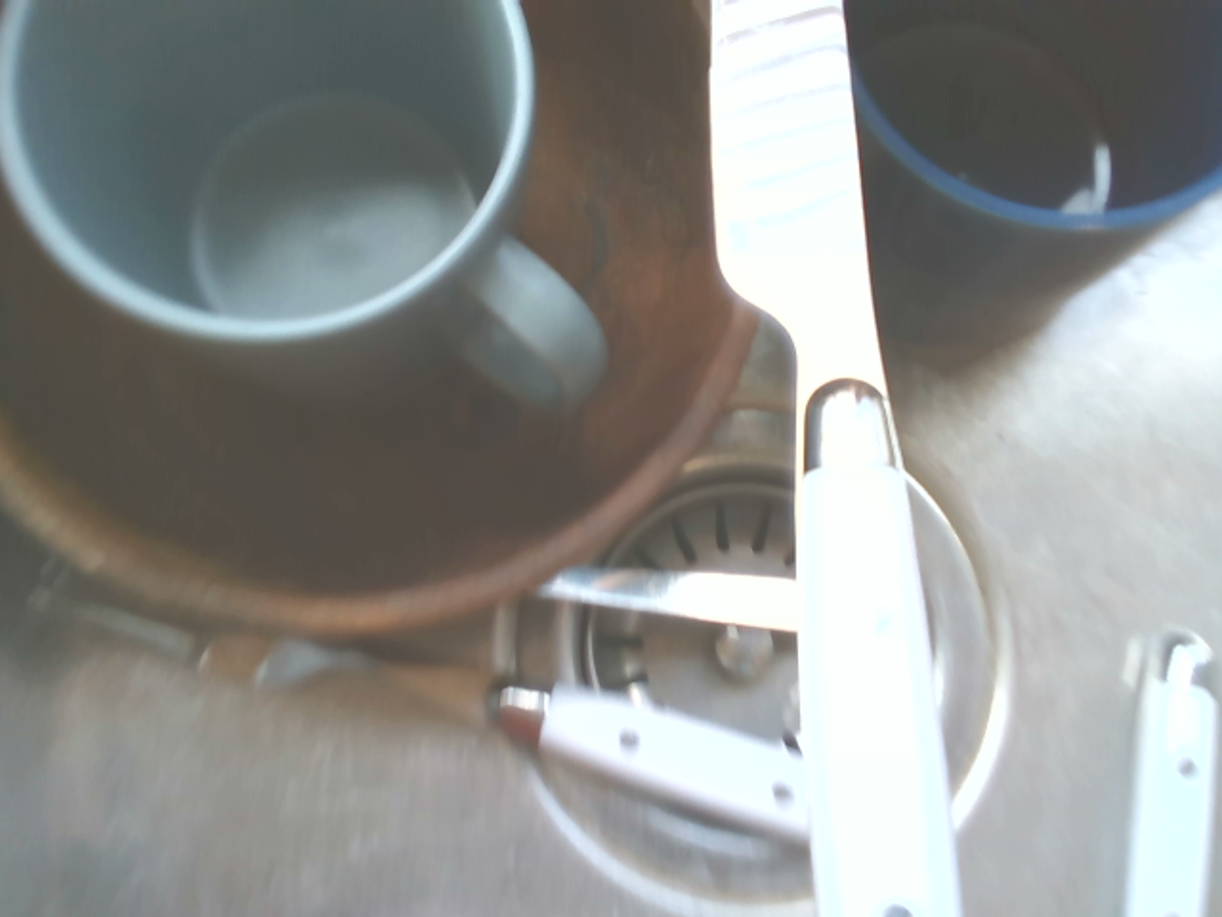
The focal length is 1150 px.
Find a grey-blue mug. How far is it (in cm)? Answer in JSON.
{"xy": [306, 211], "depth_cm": 26.5}
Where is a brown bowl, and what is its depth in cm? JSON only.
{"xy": [384, 505], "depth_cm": 26.9}
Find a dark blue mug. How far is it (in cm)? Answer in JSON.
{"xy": [1014, 211], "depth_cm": 19.6}
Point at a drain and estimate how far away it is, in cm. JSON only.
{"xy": [743, 640], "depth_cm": 27.9}
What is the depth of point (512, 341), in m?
0.22
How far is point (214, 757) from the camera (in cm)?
26.9
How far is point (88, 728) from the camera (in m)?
0.27
